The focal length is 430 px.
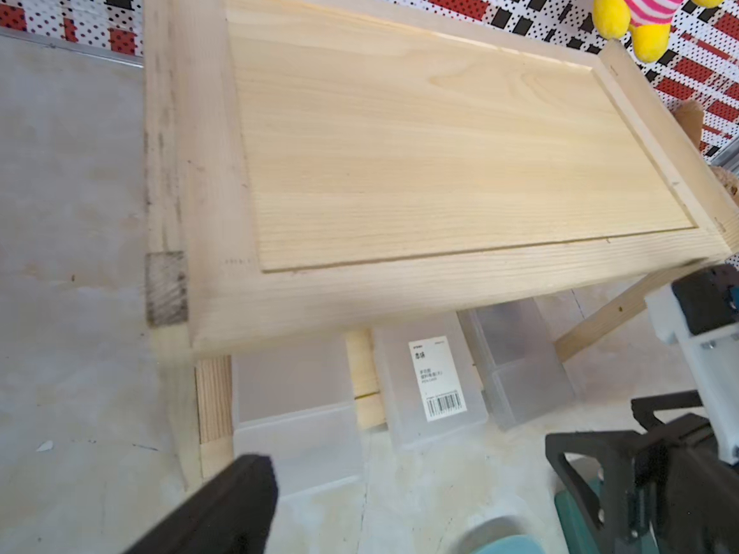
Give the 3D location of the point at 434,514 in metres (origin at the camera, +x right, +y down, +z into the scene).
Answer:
(0.052, 0.165, 0.337)

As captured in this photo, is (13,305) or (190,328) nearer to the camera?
(190,328)

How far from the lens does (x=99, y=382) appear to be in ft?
1.077

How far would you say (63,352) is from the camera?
0.331 metres

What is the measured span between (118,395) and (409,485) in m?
0.202

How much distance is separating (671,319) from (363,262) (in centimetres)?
18.4

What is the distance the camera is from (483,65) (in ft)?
0.824

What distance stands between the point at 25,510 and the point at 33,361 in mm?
80

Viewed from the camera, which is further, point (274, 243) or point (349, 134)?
point (349, 134)

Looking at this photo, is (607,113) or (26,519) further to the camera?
(26,519)

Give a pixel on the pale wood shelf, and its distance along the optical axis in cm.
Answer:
[449, 132], 21.2 cm

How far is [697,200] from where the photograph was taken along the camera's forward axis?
24.6 centimetres

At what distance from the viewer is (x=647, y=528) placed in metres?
0.208

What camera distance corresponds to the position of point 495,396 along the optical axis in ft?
1.146

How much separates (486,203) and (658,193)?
0.142 metres

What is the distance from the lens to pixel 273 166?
0.552 feet

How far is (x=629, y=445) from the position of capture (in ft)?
0.672

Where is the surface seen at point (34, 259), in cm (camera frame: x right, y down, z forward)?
(-21.9, -1.5, 35.4)
